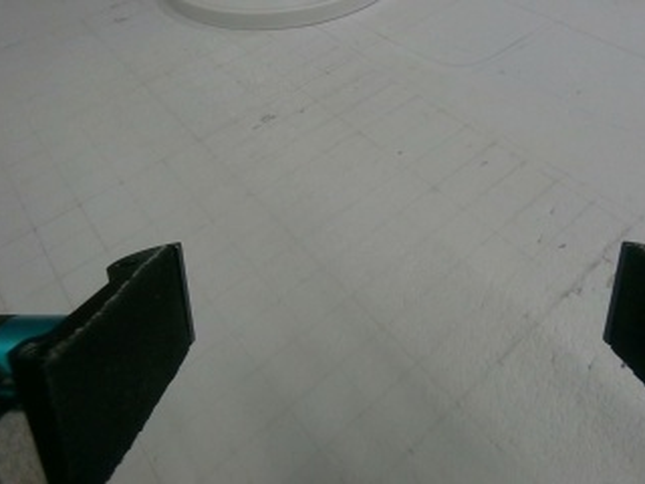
[request] Give the 3D distance separating the spot at pixel (317, 325) and the spot at pixel (583, 454). Measure in centimetres. Just the number.
[reply] 10.4
[request] Give the 3D distance separating the spot at pixel (305, 130) and the spot at pixel (132, 23). Measure in centimetres. Just the number.
[reply] 20.0
[request] Give the 3D distance separating the spot at pixel (154, 436) and the spot at pixel (510, 186). Measure in centimetres. Just the number.
[reply] 18.9
[request] Guess how far the spot at pixel (132, 23) is from the lens. Measure in centimetres. Just the number.
[reply] 34.9
[request] Compute the depth of the spot at pixel (537, 398) in camera coordinates. Measure in centimetres. Just the number.
[reply] 15.2
